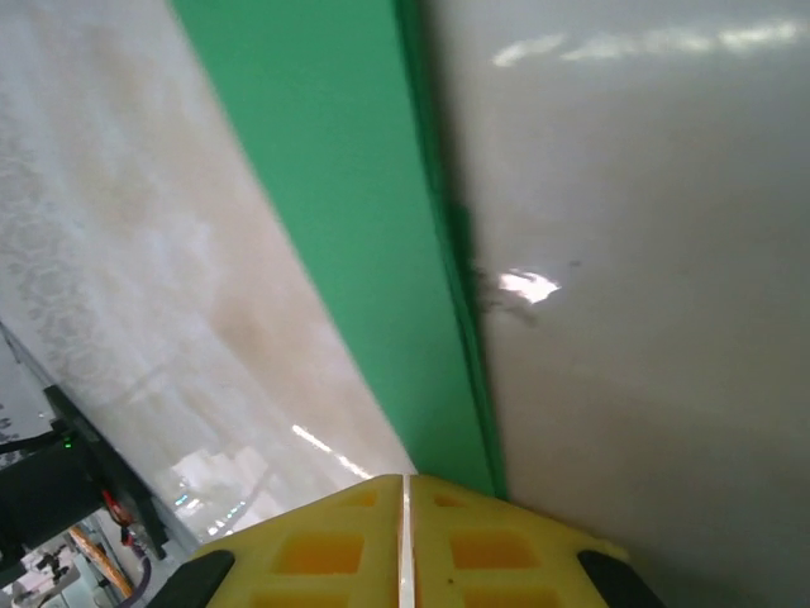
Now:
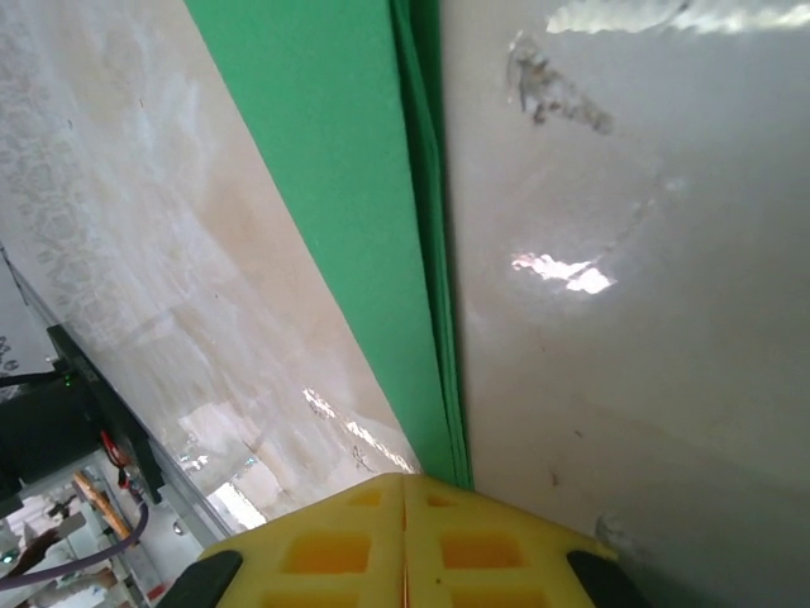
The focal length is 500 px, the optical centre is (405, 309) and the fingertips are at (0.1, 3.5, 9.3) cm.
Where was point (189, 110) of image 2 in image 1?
[199, 241]
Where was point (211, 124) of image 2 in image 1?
[223, 254]
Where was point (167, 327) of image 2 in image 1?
[164, 381]
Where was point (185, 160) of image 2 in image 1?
[194, 275]
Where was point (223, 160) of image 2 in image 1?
[231, 282]
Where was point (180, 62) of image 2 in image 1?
[193, 206]
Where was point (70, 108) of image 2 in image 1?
[79, 214]
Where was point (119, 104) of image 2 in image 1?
[131, 222]
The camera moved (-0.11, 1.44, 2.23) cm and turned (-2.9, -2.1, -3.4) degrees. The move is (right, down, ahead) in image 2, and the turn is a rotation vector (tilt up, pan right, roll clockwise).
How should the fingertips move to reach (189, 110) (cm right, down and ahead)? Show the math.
Match in image 1: (199, 241)
Lens distortion: small
Without the rotation = (199, 241) rotated by (2.9, 2.1, 3.4) degrees = (224, 205)
Parallax in y = 205 − 110 = 95 px
Pixels from centre = 205 − 309 = -104 px
Depth = (focal length × move down − pixels from centre × move ahead) ÷ parallax = (500 × 1.44 − (-104) × 2.23) ÷ 95 = (720 − (-231.92)) ÷ 95 = 951.92 ÷ 95 = 10.0 cm
Right of the camera = (x − centre x) × depth ÷ focal length = (189 − 405) × 10.0 ÷ 500 = -4.3 cm
Down from the camera = (y − centre y) × depth ÷ focal length = (110 − 309) × 10.0 ÷ 500 = -4.0 cm
Offset = (right, down, depth) − fingertips = (-4.3, -4.0, 10.0) − (0.1, 3.5, 9.3) = (-4.4, -7.5, 0.7) cm
Between the fingers? no
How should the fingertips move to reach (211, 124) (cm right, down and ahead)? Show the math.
Match in image 1: (223, 254)
Lens distortion: small
Without the rotation = (223, 254) rotated by (2.9, 2.1, 3.4) degrees = (247, 219)
Parallax in y = 219 − 124 = 95 px
Pixels from centre = 219 − 309 = -90 px
Depth = (focal length × move down − pixels from centre × move ahead) ÷ parallax = (500 × 1.44 − (-90) × 2.23) ÷ 95 = (720 − (-200.7)) ÷ 95 = 920.7 ÷ 95 = 9.7 cm
Right of the camera = (x − centre x) × depth ÷ focal length = (211 − 405) × 9.7 ÷ 500 = -3.8 cm
Down from the camera = (y − centre y) × depth ÷ focal length = (124 − 309) × 9.7 ÷ 500 = -3.6 cm
Offset = (right, down, depth) − fingertips = (-3.8, -3.6, 9.7) − (0.1, 3.5, 9.3) = (-3.9, -7.1, 0.4) cm
Between the fingers? no
